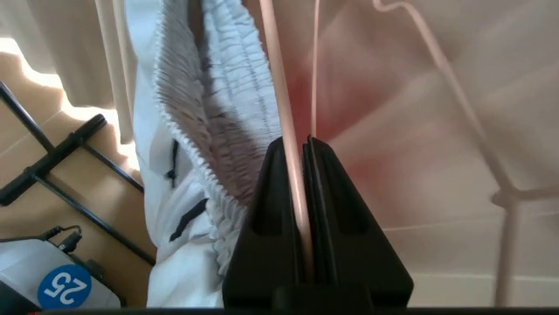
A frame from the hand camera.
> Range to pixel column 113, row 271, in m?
0.849 metres.
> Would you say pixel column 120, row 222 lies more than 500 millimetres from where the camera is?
Yes.
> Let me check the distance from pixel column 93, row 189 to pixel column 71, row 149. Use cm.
Straight line: 14.8 centimetres.
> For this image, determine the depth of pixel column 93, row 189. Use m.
Estimated at 0.885 metres.
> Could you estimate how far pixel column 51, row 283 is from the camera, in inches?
Its depth is about 25.3 inches.
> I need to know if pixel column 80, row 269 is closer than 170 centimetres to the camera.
Yes.
